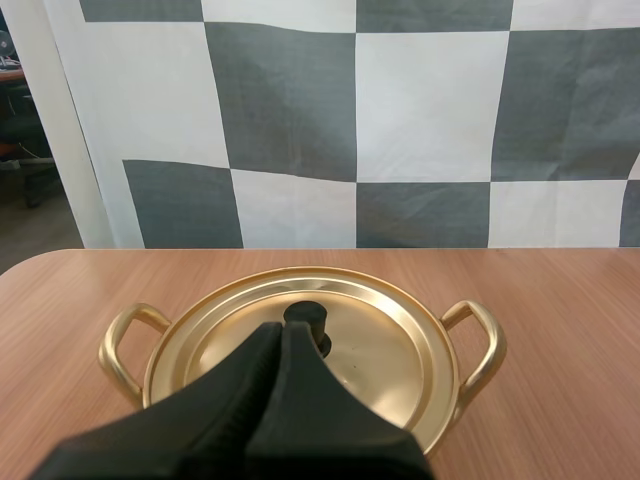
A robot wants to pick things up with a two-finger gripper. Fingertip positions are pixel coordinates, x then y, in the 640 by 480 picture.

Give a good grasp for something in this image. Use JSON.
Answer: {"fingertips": [[95, 381], [155, 366]]}

